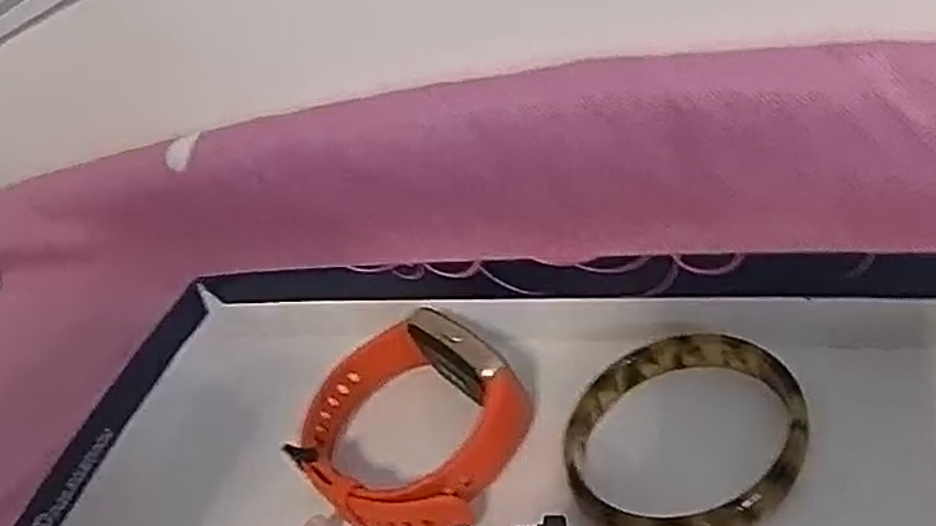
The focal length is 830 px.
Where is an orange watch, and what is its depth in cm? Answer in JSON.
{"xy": [430, 506], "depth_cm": 20.1}
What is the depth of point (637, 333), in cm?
22.6
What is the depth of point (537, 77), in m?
0.287
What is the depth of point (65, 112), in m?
0.438
